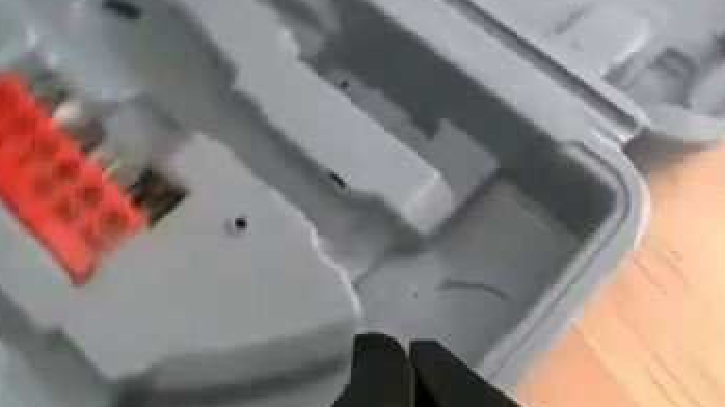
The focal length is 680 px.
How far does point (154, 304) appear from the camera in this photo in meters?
0.116

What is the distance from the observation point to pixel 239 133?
144 mm

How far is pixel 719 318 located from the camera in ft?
0.481

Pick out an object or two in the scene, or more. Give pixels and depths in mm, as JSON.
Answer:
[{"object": "red bit holder", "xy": [36, 175], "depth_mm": 124}]

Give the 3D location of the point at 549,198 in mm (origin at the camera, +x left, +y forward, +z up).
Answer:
(-38, 139, 1)

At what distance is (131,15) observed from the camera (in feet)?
0.517

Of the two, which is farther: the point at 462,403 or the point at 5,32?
the point at 5,32

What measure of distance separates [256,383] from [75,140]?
2.32 inches

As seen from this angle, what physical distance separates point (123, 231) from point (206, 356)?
0.028 m

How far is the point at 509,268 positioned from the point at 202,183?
0.205ft

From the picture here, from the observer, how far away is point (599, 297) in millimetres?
147

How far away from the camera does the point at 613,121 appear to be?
13.9cm

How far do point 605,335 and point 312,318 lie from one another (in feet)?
0.219

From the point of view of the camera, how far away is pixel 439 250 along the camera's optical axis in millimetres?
137

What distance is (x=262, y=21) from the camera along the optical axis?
0.497 ft

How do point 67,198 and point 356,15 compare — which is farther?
point 356,15

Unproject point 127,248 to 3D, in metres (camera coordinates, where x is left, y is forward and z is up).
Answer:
(0.043, 0.121, -0.008)

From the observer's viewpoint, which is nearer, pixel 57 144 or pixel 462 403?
pixel 462 403
